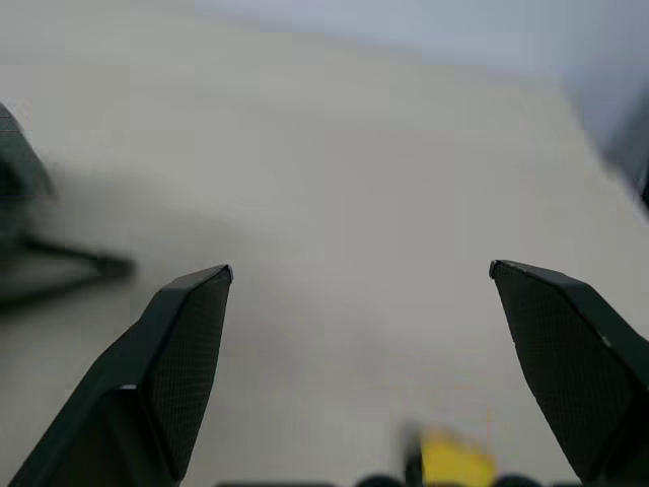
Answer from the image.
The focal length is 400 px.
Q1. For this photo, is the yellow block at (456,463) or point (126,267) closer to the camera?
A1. the yellow block at (456,463)

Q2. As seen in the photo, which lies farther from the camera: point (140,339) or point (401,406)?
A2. point (401,406)

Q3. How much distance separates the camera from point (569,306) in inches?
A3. 2.9 inches

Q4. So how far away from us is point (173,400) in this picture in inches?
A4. 2.7 inches

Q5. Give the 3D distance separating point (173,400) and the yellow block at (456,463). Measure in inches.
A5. 5.7 inches

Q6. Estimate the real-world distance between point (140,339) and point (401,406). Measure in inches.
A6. 6.4 inches

